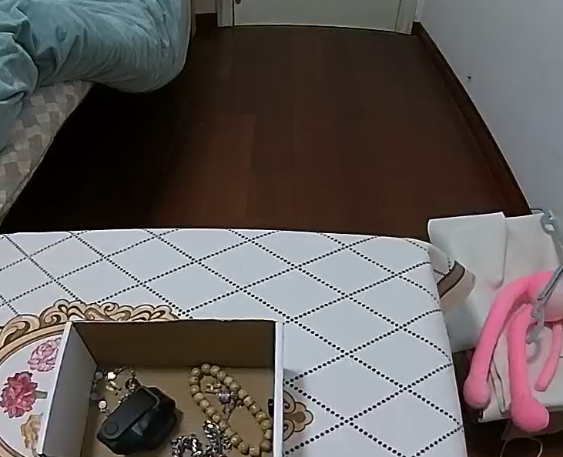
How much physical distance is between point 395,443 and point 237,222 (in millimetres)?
889

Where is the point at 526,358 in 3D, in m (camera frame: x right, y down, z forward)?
(0.390, 0.193, 0.663)

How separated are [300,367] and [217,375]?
7.6 cm

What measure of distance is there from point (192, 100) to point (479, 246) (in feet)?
3.830

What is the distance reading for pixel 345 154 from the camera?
1.423 m

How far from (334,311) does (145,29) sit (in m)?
0.939

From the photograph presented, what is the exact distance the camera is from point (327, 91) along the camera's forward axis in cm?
170.9

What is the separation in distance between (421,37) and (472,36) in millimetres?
637

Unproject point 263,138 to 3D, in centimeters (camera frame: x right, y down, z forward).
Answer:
(-5.9, -28.6, 147.7)

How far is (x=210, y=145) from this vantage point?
1.448 metres

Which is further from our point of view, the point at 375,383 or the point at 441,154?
the point at 441,154

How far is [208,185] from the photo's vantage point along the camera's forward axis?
4.297ft

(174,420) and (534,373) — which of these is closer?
(174,420)

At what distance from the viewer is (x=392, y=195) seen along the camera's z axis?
4.251 feet

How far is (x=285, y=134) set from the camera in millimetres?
1494

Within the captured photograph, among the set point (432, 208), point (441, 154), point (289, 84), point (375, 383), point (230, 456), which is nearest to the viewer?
point (230, 456)

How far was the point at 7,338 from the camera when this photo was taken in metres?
0.436

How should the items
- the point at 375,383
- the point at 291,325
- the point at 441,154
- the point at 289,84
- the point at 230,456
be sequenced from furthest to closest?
the point at 289,84 > the point at 441,154 > the point at 291,325 > the point at 375,383 > the point at 230,456

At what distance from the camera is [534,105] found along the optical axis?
1.107 m

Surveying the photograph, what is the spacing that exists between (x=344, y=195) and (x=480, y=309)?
1.948 feet

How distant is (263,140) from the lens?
146.9 centimetres

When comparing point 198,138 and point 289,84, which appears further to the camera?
point 289,84

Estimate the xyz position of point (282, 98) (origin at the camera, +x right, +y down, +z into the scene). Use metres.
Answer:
(-0.002, -0.473, 1.671)
